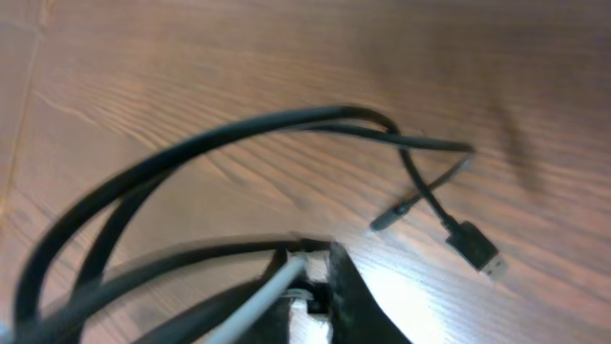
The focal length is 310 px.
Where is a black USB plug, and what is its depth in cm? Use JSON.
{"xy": [468, 240], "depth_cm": 21.8}
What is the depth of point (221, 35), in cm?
36.0
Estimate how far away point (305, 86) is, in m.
0.30
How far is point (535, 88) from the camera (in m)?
0.20
